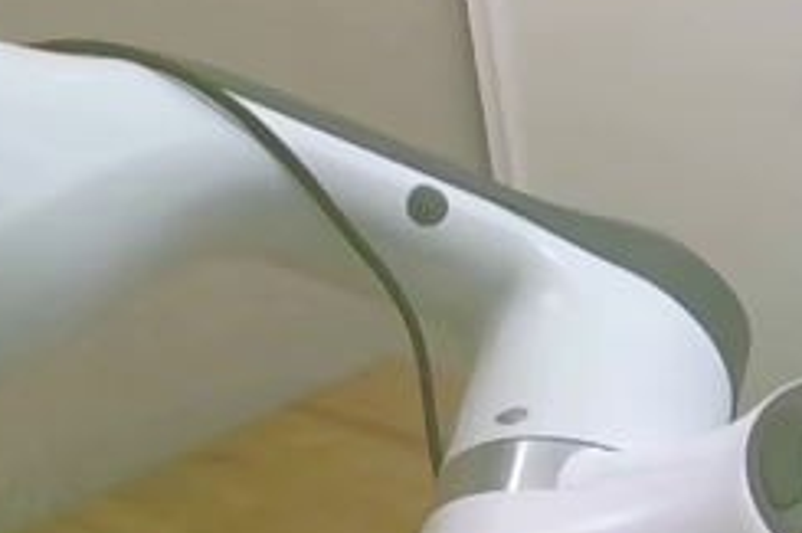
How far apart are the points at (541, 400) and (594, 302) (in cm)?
4.2
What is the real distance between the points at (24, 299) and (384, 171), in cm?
12.7
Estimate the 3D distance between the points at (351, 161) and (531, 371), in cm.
9.1
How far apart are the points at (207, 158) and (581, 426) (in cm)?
14.1
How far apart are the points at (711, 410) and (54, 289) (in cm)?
21.2
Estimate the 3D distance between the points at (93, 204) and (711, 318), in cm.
21.1
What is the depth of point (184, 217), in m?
0.38
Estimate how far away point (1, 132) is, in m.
0.33
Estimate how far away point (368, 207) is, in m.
0.42
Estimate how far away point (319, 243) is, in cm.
43.3
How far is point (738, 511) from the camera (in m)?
0.35
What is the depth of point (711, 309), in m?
0.45
